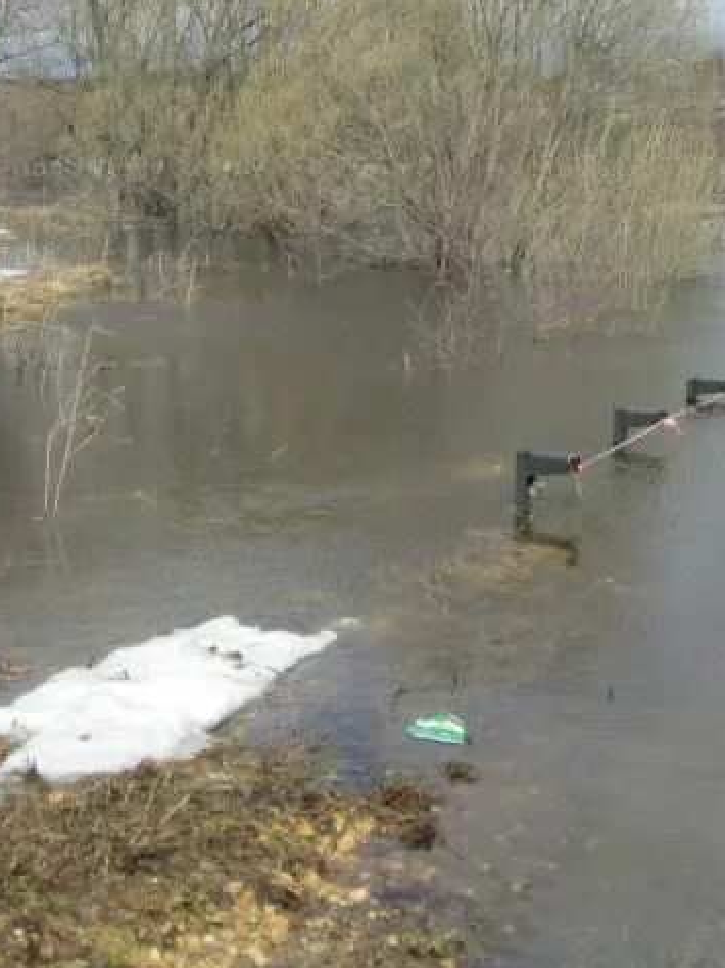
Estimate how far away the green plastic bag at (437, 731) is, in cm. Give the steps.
Opposite edges: (405, 728), (469, 736)
Real size ≈ 23.4 cm
Size in pixels = √((469 − 405)² + (736 − 728)²) = 64 px
Focal length ≈ 1490 px
Distance from the camera = focal length × real size / size in pixels = 1490 × 23.4 / 64 = 544.8 cm
